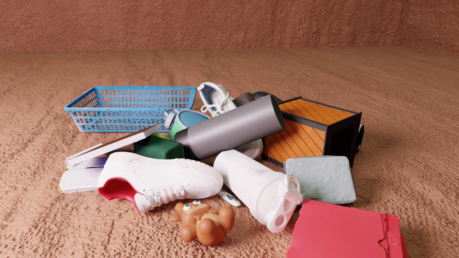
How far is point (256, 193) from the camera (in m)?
0.588
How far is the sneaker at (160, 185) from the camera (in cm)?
62.8
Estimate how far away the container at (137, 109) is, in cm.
105.0
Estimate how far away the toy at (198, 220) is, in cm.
55.8
